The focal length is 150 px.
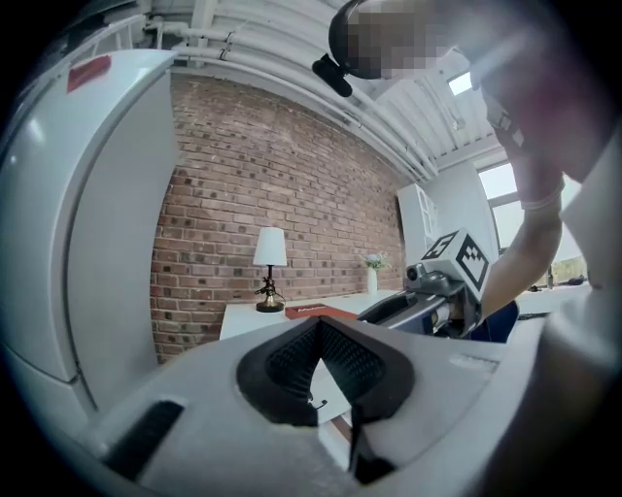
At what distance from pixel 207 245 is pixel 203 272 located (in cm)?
13.8

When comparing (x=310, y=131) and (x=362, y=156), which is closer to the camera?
(x=310, y=131)

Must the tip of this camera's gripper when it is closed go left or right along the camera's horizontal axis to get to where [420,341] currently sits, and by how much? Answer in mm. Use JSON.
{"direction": "right", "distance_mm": 46}

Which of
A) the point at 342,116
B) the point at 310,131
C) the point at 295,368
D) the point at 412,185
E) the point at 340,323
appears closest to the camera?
the point at 295,368

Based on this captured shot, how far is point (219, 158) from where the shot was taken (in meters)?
0.709

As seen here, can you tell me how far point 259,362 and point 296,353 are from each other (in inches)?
1.17

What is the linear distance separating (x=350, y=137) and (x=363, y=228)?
1.098 m

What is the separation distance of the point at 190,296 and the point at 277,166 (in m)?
0.928

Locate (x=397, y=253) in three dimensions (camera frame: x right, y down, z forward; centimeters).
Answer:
(98.2, 8.3, 155.0)

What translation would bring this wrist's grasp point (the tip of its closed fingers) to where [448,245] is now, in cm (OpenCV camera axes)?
(16.0, -5.5, 3.3)

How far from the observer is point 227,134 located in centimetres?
74.2

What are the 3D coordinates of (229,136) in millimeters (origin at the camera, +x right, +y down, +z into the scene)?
(-543, -726, 749)

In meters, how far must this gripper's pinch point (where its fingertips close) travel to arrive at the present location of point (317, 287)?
0.858

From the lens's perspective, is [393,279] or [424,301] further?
[393,279]

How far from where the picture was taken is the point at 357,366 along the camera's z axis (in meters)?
0.064

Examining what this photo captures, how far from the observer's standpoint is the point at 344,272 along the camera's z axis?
108.2 cm

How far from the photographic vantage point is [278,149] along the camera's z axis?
0.925 metres

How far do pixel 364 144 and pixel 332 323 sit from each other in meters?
2.092

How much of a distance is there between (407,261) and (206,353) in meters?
1.853

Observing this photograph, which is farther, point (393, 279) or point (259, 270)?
point (393, 279)

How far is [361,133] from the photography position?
4.816 feet

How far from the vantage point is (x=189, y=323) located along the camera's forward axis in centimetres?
53.8

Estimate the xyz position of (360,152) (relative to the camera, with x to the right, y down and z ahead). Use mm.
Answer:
(536, -1069, 1455)

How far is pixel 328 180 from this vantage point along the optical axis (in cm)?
113.3

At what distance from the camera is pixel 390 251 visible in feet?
4.800

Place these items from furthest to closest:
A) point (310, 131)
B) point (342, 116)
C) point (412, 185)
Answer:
point (412, 185) > point (342, 116) > point (310, 131)

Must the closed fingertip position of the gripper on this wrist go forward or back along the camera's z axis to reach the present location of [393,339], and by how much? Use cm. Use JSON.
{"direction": "back", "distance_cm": 4.5}
